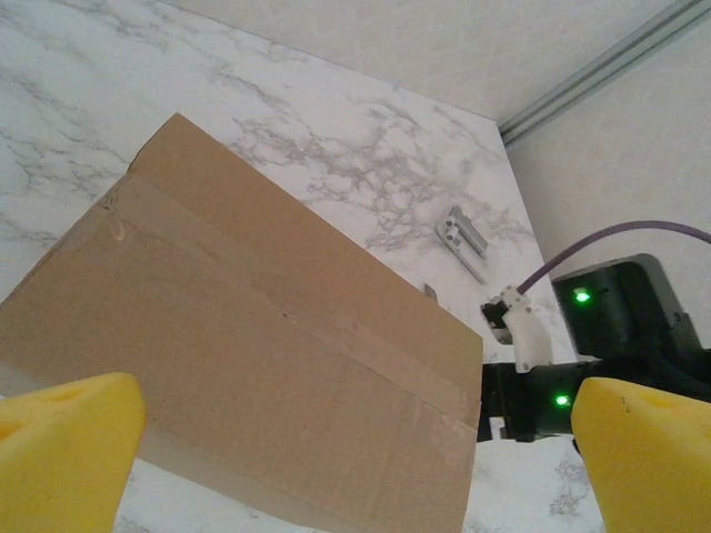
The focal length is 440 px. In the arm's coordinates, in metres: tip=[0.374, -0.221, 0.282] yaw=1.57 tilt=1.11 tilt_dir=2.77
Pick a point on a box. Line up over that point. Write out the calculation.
Box: at (309, 385)
Going straight down, the gripper lands at: (201, 435)
Error right in the image ≈ 0.046 m
Error up in the image ≈ 0.025 m
Image right, in the arm's axes = (cos(yaw), sin(yaw)) = (cos(1.57), sin(1.57)) = (0.001, 1.000)
Image up, in the arm's axes = (-sin(yaw), cos(yaw)) = (-1.000, 0.001)
Move = error right × image right + error up × image up = 0.046 × (0.001, 1.000) + 0.025 × (-1.000, 0.001) = (-0.025, 0.046) m
New position = tip + move = (0.374, -0.221) + (-0.025, 0.046) = (0.349, -0.175) m
Distance to move = √((-0.025)² + 0.046²) = 0.052 m
Lined up to begin with (within 0.02 m)? 0.052 ≥ 0.02, so no
